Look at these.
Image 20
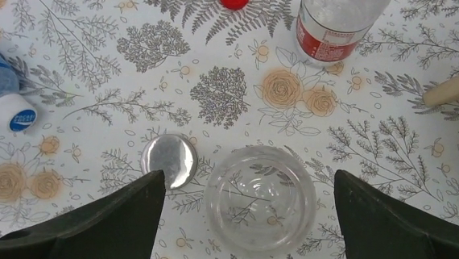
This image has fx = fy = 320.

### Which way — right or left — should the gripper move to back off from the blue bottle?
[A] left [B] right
B

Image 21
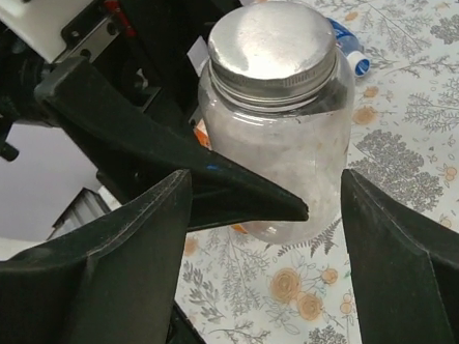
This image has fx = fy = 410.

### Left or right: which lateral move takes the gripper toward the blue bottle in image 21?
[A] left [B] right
B

